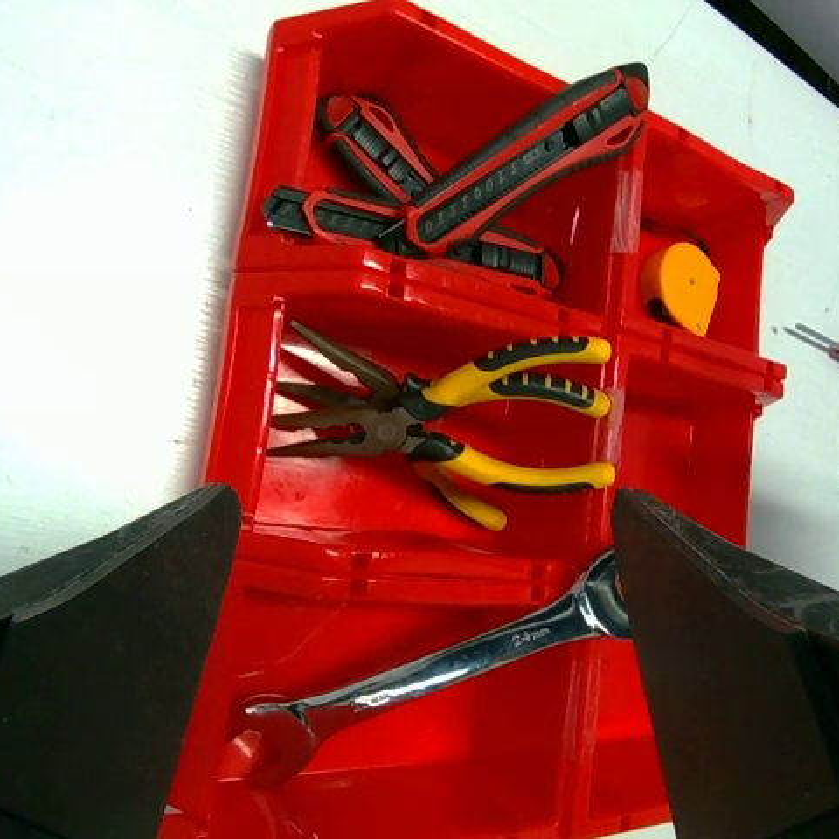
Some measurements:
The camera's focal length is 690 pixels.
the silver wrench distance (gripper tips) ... 21.4 cm.
